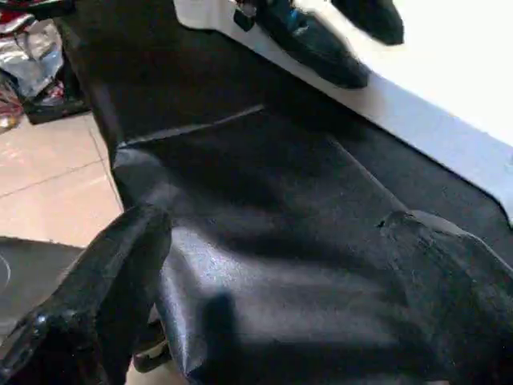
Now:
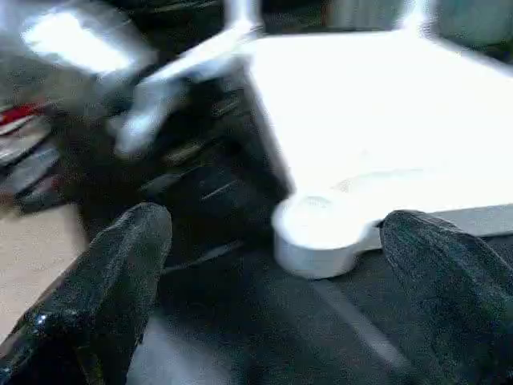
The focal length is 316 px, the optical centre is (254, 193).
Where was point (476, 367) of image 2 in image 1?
on the gripper
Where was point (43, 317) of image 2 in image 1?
on the gripper
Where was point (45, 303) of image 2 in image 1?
on the gripper
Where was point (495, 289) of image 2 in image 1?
on the gripper
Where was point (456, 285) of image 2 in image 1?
on the gripper
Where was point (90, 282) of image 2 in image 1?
on the gripper
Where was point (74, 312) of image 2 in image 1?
on the gripper
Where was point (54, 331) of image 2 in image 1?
on the gripper
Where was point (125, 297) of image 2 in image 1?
on the gripper
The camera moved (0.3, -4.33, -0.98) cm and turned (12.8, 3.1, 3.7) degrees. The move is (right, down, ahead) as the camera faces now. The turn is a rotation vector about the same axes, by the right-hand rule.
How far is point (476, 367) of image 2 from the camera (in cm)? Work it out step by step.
Same point in image 1: it moves with the camera, so can't triangulate
Depth ≈ 6.1 cm
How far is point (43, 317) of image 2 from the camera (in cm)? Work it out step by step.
Same point in image 1: it moves with the camera, so can't triangulate
Depth ≈ 5.2 cm
